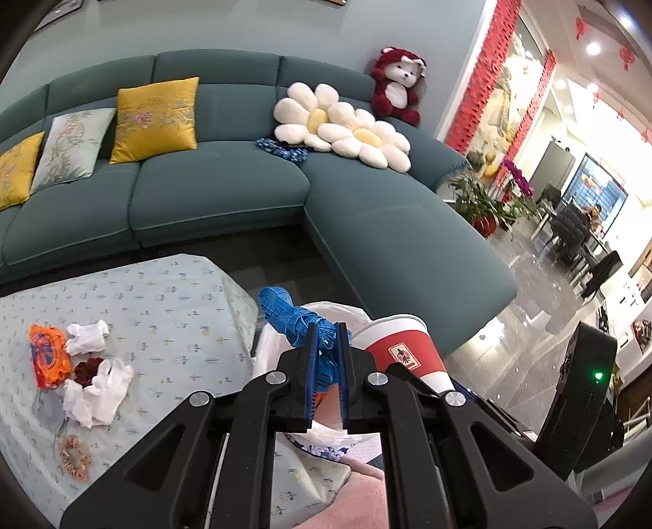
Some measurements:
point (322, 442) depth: 0.280 metres
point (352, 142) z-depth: 1.202 metres
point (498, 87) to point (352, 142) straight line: 1.468 metres
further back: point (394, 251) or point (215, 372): point (394, 251)
